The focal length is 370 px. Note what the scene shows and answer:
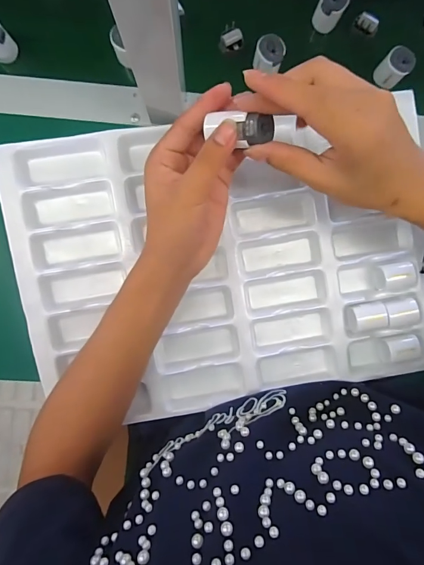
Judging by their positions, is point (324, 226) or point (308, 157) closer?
point (308, 157)

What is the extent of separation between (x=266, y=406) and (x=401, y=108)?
360mm

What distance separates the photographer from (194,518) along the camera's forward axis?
261mm

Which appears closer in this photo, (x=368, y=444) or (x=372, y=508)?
(x=372, y=508)

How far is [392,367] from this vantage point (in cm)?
42.8

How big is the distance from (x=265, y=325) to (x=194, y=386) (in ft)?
0.37

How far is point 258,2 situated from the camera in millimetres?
462

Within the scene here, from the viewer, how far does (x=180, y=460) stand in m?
0.33

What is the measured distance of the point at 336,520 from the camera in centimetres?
22.6

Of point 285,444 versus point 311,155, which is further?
point 285,444

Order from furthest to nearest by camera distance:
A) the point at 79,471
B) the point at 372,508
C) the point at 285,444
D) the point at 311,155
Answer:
the point at 79,471, the point at 285,444, the point at 311,155, the point at 372,508

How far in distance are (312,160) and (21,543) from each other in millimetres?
357

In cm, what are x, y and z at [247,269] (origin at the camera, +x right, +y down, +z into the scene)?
(4.1, -1.4, 42.3)

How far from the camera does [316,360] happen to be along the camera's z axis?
431 millimetres

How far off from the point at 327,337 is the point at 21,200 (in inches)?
14.45

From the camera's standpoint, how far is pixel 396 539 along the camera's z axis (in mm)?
205

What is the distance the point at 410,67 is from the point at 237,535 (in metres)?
0.47

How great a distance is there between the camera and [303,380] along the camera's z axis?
415mm

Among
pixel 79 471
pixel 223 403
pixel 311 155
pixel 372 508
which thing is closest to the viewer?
pixel 372 508

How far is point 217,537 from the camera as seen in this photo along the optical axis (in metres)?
0.24

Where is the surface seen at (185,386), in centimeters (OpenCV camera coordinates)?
(-3.2, 12.5, 44.3)

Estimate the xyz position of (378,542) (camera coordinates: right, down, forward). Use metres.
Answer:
(0.095, 0.147, 0.205)

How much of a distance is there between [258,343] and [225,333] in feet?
0.14
